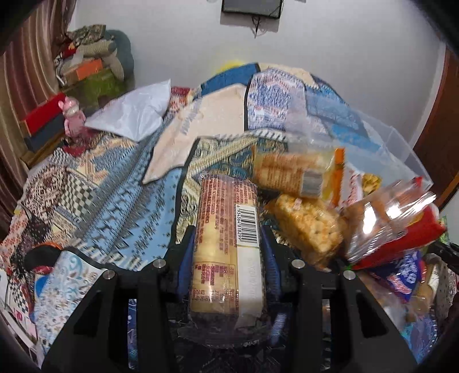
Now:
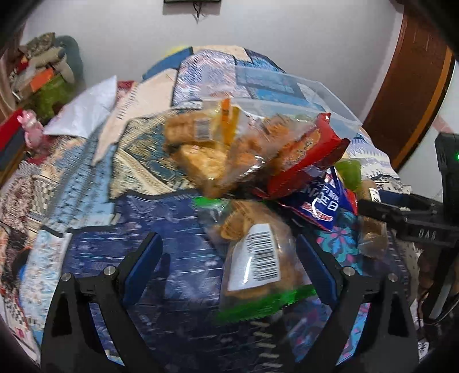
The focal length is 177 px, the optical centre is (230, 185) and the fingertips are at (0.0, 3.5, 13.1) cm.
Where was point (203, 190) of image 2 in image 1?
[302, 255]
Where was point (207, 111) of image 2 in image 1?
[317, 161]
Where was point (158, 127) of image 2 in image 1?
[236, 157]
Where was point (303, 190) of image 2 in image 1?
[392, 261]
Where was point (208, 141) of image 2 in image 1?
[314, 198]
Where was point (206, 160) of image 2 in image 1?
[313, 223]
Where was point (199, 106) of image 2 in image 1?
[281, 138]
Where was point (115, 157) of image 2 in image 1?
[184, 187]
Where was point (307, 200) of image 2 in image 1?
[393, 272]
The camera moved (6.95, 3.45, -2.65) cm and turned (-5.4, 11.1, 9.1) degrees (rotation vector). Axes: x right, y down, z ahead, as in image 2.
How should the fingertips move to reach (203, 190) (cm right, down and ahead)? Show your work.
Same point in image 1: (302, 255)
Lens distortion: too large to triangulate
Depth ≈ 17.5 cm
Right of the camera = (x − centre x) × depth / focal length = (203 − 230) × 17.5 / 177 = -2.7 cm
Down from the camera = (y − centre y) × depth / focal length = (190 − 185) × 17.5 / 177 = 0.5 cm
From the fingertips = (right, down, depth) − fingertips = (-2.7, 0.5, 17.5) − (0.0, 3.5, 13.1) = (-2.7, -3.0, 4.4) cm
Between the fingers? no
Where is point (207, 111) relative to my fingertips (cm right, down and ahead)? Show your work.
Same point in image 1: (317, 161)
Lens distortion: too large to triangulate
Depth ≈ 17.7 cm
Right of the camera ≈ -2.4 cm
Down from the camera ≈ -7.9 cm
From the fingertips = (right, down, depth) − fingertips = (-2.4, -7.9, 17.7) − (0.0, 3.5, 13.1) = (-2.4, -11.4, 4.6) cm
Between the fingers? no
